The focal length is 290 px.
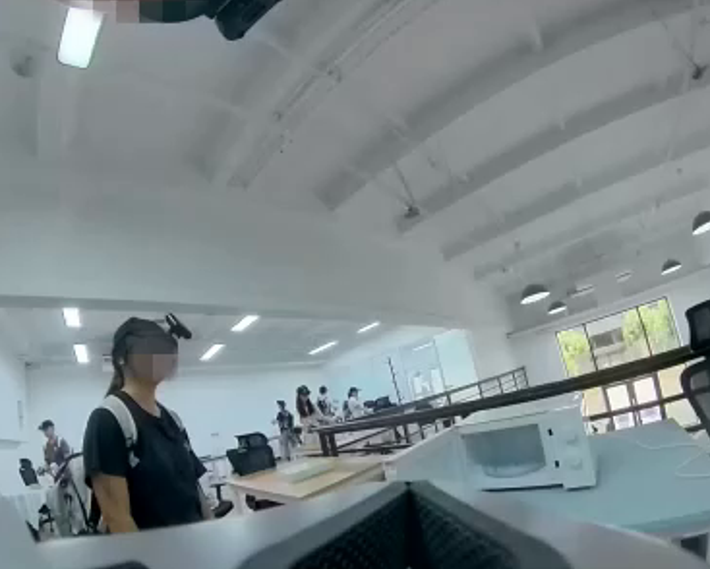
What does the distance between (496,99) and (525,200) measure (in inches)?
83.36

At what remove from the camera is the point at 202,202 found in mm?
2752

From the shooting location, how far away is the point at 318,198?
148.54 inches

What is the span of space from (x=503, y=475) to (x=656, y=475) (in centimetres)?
48.4

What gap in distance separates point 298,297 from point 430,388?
328.5 cm

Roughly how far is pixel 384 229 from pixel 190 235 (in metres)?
2.745

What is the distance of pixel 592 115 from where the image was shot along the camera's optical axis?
8.897 ft

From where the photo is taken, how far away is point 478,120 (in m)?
2.955

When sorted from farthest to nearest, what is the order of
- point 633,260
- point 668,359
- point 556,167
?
point 633,260 → point 556,167 → point 668,359

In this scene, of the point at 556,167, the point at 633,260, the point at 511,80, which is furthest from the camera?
the point at 633,260

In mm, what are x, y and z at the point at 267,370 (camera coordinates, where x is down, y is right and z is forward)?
(1670, -1786, 5723)

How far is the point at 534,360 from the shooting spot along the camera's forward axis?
16.502 ft

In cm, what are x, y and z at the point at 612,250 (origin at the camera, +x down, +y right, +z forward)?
(-96.3, 529.3, 477.3)

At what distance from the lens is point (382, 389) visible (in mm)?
5083

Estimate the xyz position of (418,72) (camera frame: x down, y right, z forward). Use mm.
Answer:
(-1901, 480, 2363)

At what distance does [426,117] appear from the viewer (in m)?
2.785

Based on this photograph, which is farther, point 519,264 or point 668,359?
point 519,264

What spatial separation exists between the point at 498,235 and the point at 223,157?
422.7 cm

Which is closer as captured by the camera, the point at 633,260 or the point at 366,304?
the point at 366,304

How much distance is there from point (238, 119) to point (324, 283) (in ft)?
6.025

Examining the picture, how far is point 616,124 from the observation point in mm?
2739

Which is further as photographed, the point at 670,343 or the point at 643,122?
the point at 670,343

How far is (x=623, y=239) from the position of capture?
179.33 inches
